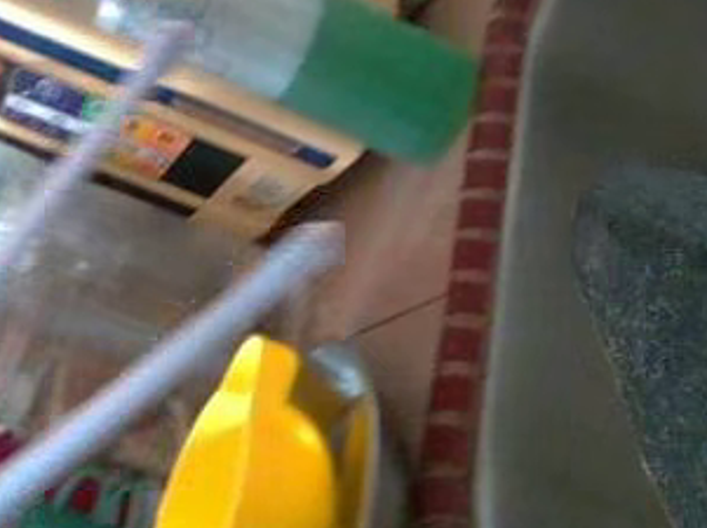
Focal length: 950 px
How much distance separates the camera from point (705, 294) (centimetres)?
8.4 centimetres

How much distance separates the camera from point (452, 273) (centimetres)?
40.3 centimetres

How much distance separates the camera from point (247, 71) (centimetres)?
41.3 centimetres

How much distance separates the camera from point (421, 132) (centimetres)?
43.8 centimetres

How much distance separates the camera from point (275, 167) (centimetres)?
50.5 centimetres

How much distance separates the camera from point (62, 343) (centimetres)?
52.7 centimetres

